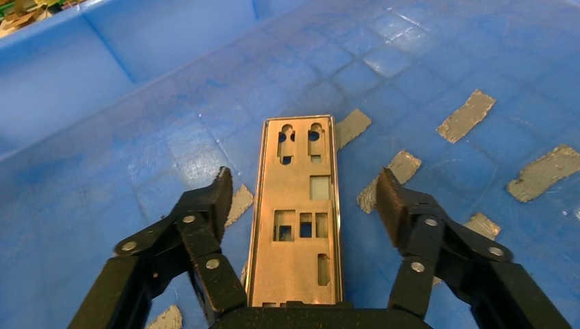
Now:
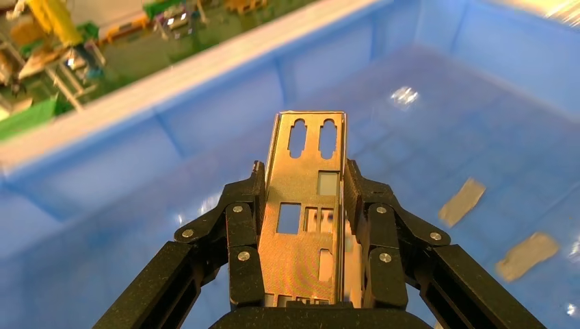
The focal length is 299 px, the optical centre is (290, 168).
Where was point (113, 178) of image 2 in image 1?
[45, 107]
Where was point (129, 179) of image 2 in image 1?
[68, 110]
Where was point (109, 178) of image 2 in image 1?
[41, 107]
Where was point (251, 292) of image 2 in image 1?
on the gripper
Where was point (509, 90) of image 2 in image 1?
out of view
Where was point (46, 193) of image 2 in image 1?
out of view
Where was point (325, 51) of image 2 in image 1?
out of view
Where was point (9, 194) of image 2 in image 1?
out of view
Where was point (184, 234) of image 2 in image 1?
on the gripper
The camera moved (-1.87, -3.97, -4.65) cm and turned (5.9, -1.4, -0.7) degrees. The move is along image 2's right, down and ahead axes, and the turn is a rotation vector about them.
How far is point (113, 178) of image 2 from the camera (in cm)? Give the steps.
Match in image 1: (45, 107)
Lens distortion: small
With the camera's turn undone = (45, 107) rotated by (-5.9, 1.4, 0.7) degrees = (61, 137)
Shift in x = 61 - 113 = -52 px
Pixels from centre = 61 - 290 = -229 px
Depth = (focal length * move right - pixels from centre * move ahead) / shift = (299 * (-1.87) - (-229) * (-4.65)) / (-52) = (-559.13 - 1064.85) / (-52) = -1623.98 / (-52) = 31.2 cm
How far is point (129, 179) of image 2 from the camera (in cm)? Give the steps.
Match in image 1: (68, 110)
Lens distortion: small
With the camera's turn undone = (68, 110) rotated by (-5.9, 1.4, 0.7) degrees = (83, 140)
Shift in x = 83 - 129 = -46 px
Pixels from centre = 83 - 290 = -207 px
Depth = (focal length * move right - pixels from centre * move ahead) / shift = (299 * (-1.87) - (-207) * (-4.65)) / (-46) = (-559.13 - 962.55) / (-46) = -1521.68 / (-46) = 33.1 cm
